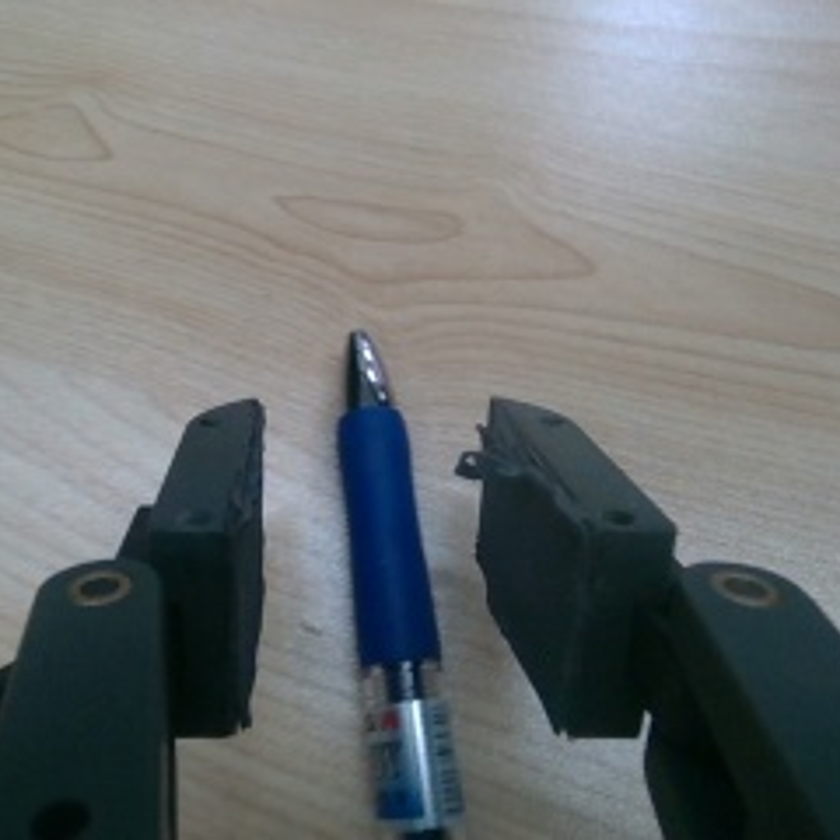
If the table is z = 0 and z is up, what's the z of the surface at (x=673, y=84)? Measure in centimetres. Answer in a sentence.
Its height is 0.0cm.
